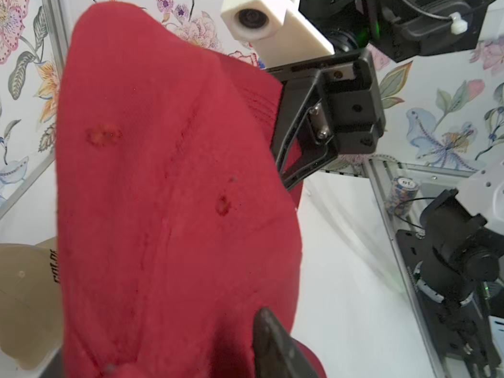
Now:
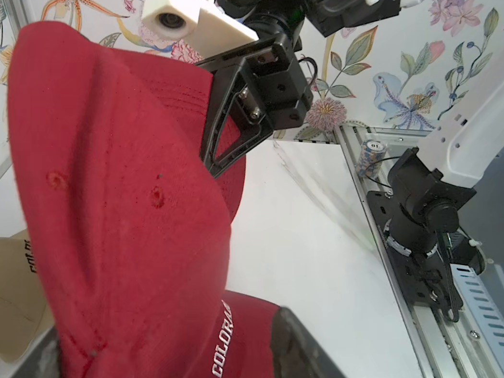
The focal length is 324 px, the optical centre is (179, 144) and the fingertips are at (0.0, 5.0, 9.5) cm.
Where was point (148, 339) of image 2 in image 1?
[186, 364]
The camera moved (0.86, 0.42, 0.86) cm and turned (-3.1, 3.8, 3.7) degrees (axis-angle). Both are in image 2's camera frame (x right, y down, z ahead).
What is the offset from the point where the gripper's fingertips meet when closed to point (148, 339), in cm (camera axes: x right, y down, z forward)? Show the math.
Same point in image 1: (186, 364)
Lens distortion: small
Without the rotation = (186, 364) rotated by (3.1, -3.8, -3.7) degrees = (178, 339)
Disparity in x = 178 - 148 = 30 px
Pixels from centre = 178 - 179 = -1 px
Depth = (focal length × move right - pixels from centre × move ahead) / disparity = (324 × 0.86 - (-1) × 0.86) / 30 = (278.64 - (-0.86)) / 30 = 279.5 / 30 = 9.3 cm
Right of the camera ≈ -0.9 cm
Down from the camera ≈ 5.3 cm
Offset = (right, down, depth) - fingertips = (-0.9, 5.3, 9.3) - (0.0, 5.0, 9.5) = (-0.9, 0.3, -0.2) cm
Between the fingers? yes
